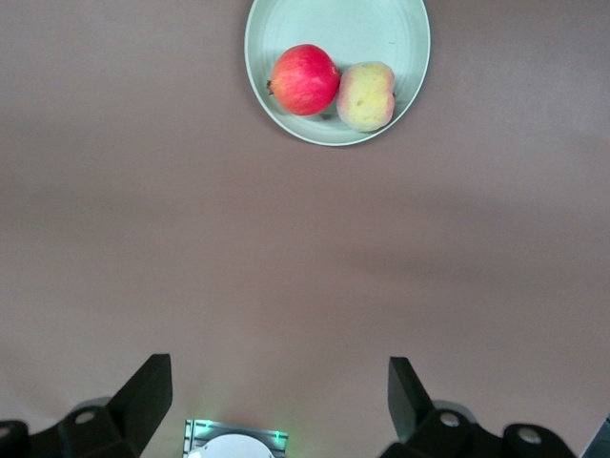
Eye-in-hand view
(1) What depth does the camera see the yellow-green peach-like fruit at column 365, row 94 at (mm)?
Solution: About 422 millimeters.
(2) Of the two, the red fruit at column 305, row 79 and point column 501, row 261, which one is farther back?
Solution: Point column 501, row 261.
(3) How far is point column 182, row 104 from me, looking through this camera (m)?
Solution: About 0.495 meters.
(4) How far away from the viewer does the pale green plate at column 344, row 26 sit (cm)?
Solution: About 46.3 centimeters.
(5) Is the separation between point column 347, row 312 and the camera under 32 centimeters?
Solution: No.
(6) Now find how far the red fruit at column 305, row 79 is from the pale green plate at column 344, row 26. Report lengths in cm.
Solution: About 11.0 centimeters.
